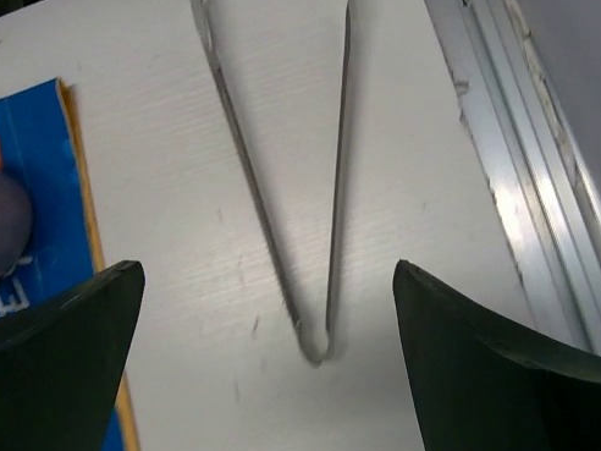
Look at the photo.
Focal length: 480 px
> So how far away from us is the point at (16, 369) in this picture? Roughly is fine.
About 8cm.
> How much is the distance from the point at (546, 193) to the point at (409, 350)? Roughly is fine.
~21cm
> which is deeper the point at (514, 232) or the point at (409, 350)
Farther: the point at (514, 232)
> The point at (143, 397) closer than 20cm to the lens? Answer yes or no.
No
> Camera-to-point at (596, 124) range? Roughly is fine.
Looks like 28cm.
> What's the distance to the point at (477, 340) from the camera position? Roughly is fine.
It's about 9cm away.
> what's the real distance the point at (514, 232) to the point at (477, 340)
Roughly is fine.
Roughly 23cm in a straight line.
